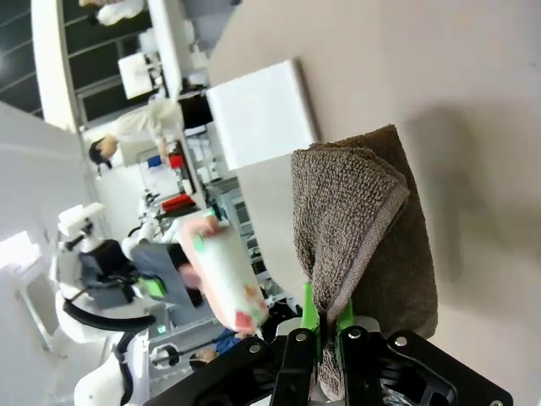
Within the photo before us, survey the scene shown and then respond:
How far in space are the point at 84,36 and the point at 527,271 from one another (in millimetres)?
6167

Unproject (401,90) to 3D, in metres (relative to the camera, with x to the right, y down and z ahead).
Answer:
(0.100, -0.089, 0.199)

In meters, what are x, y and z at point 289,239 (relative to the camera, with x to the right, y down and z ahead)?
(0.043, 0.050, 0.561)

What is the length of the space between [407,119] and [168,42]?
4.855 ft

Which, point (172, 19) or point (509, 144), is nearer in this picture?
point (509, 144)

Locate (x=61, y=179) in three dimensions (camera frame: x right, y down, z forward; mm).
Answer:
(-2877, -459, 3672)

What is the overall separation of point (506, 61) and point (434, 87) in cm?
6.0

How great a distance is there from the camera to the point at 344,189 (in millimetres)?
118

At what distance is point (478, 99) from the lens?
0.142 meters

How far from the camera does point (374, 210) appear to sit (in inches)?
4.30

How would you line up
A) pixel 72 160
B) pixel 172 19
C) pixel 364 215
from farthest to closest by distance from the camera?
pixel 72 160, pixel 172 19, pixel 364 215

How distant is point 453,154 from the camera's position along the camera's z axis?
0.175 m

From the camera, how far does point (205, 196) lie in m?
2.133

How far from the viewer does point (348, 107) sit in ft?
0.880

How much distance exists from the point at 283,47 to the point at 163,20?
4.417 ft

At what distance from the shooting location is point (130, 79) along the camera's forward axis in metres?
4.058

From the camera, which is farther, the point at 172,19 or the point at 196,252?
the point at 172,19

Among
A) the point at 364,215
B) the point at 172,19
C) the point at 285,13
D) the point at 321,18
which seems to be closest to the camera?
the point at 364,215

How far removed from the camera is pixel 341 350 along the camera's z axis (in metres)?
0.096

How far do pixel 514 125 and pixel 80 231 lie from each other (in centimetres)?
47.7

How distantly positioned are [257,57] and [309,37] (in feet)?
0.514

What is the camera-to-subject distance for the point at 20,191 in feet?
8.147

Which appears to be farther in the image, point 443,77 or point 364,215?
point 443,77
